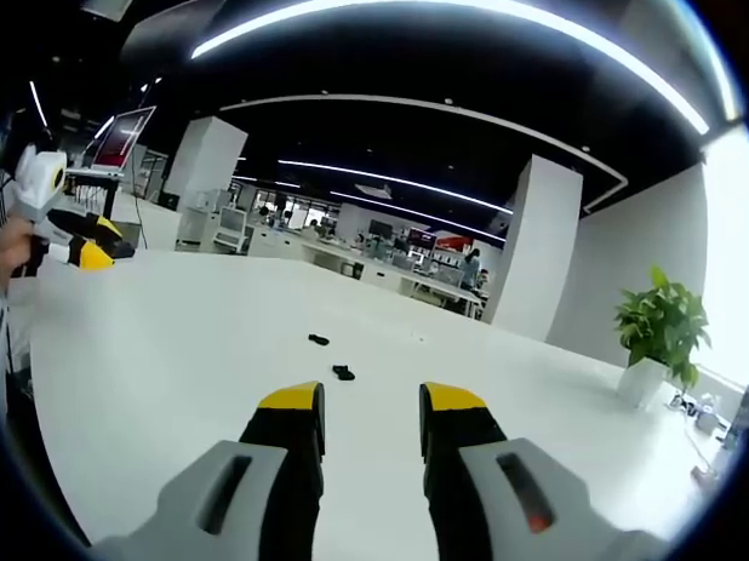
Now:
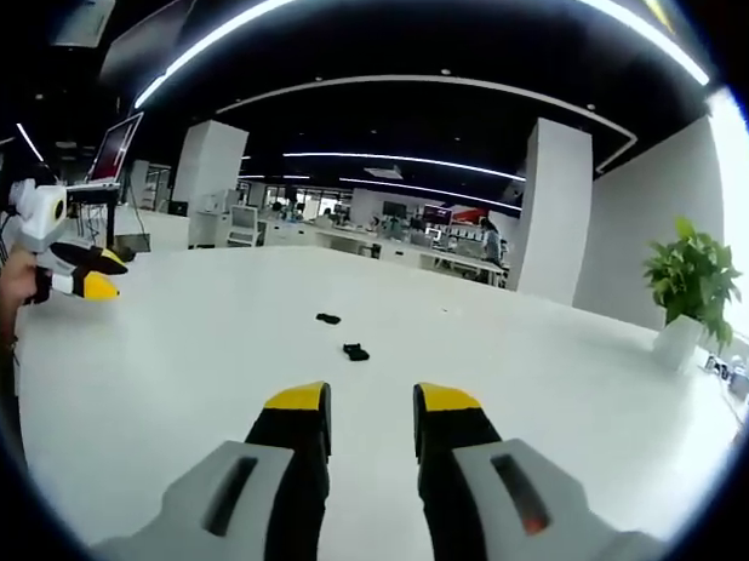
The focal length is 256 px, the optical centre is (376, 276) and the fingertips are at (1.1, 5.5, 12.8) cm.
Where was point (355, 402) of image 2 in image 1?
[345, 415]
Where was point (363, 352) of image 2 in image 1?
[350, 374]
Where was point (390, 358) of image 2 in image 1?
[376, 379]
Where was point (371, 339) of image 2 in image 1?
[357, 362]
